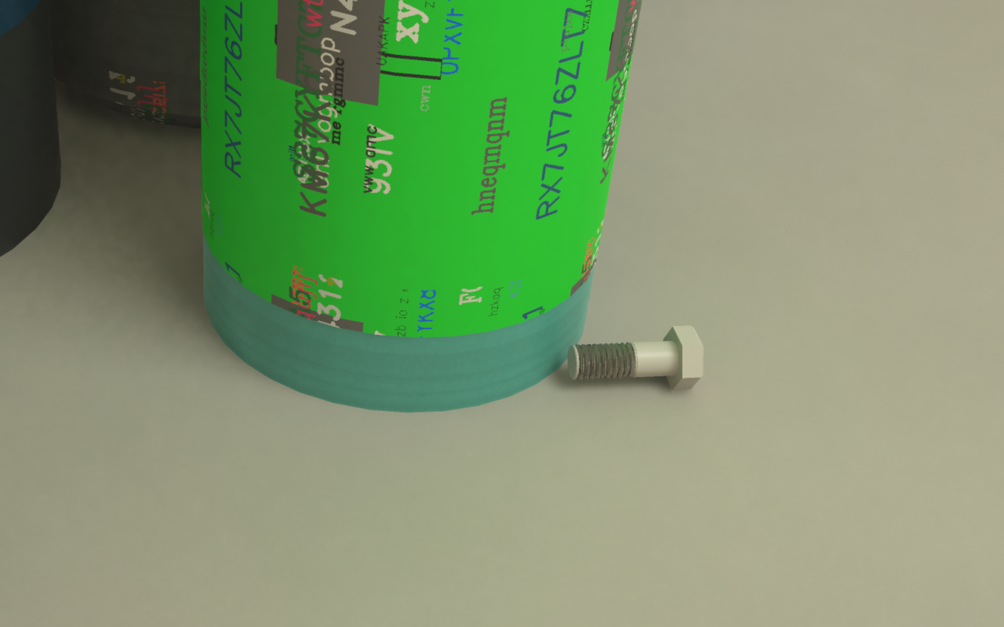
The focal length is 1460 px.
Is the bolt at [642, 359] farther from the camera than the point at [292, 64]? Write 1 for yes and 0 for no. 1
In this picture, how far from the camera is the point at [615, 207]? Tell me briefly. 293 mm, roughly.
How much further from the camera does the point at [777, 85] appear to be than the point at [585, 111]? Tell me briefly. Around 133 mm deeper.
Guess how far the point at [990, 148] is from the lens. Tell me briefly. Close to 333 mm.
